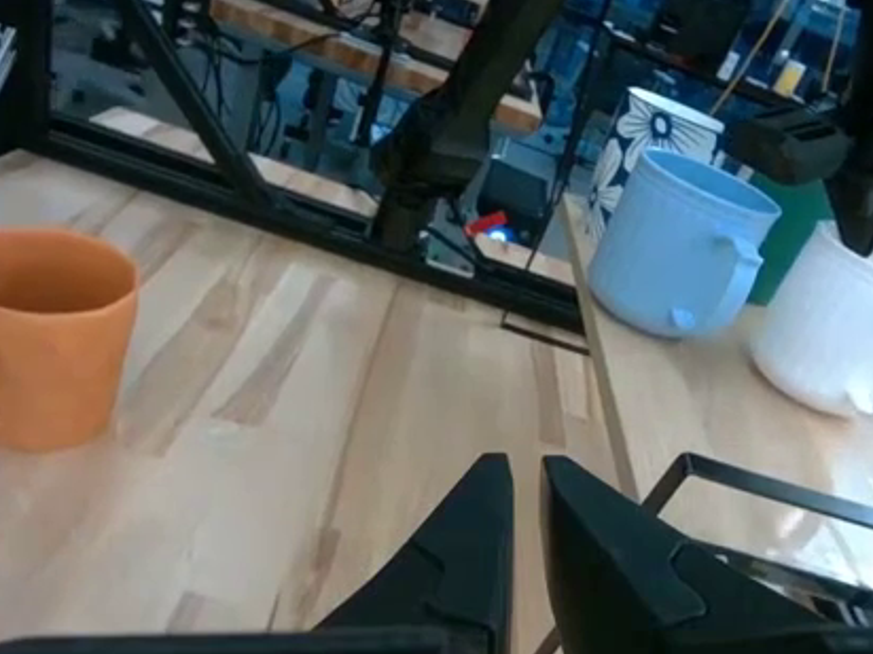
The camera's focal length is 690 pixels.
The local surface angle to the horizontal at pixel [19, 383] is 84°.
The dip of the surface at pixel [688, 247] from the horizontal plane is 88°.
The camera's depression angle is 29°.
